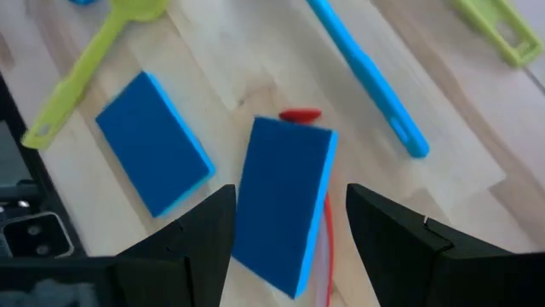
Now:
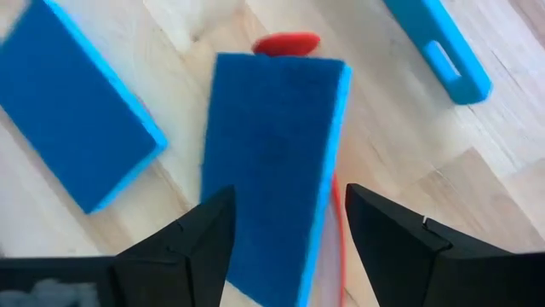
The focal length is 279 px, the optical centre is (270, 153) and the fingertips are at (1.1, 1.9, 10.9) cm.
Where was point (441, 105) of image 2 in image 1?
[402, 157]
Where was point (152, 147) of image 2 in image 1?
[204, 173]
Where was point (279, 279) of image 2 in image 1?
[285, 264]
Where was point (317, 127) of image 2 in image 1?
[314, 168]
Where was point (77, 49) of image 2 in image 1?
[163, 107]
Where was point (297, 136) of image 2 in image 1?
[302, 173]
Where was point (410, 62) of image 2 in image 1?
[381, 128]
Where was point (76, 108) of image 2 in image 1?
[157, 145]
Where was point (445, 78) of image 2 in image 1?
[403, 140]
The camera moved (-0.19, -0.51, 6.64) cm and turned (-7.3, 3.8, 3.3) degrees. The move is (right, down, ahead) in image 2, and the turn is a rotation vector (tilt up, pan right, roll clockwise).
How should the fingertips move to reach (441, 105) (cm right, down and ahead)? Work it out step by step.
In image 1: (402, 157)
Lens distortion: small
Corrected for the turn = (402, 157) rotated by (7.3, -3.8, -3.3) degrees = (380, 115)
Parallax in x = 380 − 441 = -61 px
Pixels from centre = 380 − 270 = 110 px
Depth = (focal length × move right − pixels from centre × move ahead) ÷ parallax = (279 × (-0.19) − 110 × 6.64) ÷ (-61) = (-53.01 − 730.4) ÷ (-61) = -783.41 ÷ (-61) = 12.8 cm
Right of the camera = (x − centre x) × depth ÷ focal length = (441 − 270) × 12.8 ÷ 279 = 7.8 cm
Down from the camera = (y − centre y) × depth ÷ focal length = (105 − 153) × 12.8 ÷ 279 = -2.2 cm
Offset = (right, down, depth) − fingertips = (7.8, -2.2, 12.8) − (1.1, 1.9, 10.9) = (6.7, -4.1, 1.9) cm
Between the fingers? no
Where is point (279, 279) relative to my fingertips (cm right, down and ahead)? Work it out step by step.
In image 1: (285, 264)
Lens distortion: small
Corrected for the turn = (285, 264) rotated by (7.3, -3.8, -3.3) degrees = (271, 224)
Parallax in y = 224 − 279 = -55 px
Pixels from centre = 224 − 153 = 71 px
Depth = (focal length × move down − pixels from centre × move ahead) ÷ parallax = (279 × (-0.51) − 71 × 6.64) ÷ (-55) = (-142.29 − 471.44) ÷ (-55) = -613.73 ÷ (-55) = 11.2 cm
Right of the camera = (x − centre x) × depth ÷ focal length = (279 − 270) × 11.2 ÷ 279 = 0.4 cm
Down from the camera = (y − centre y) × depth ÷ focal length = (279 − 153) × 11.2 ÷ 279 = 5.1 cm
Offset = (right, down, depth) − fingertips = (0.4, 5.1, 11.2) − (1.1, 1.9, 10.9) = (-0.7, 3.2, 0.3) cm
Between the fingers? no
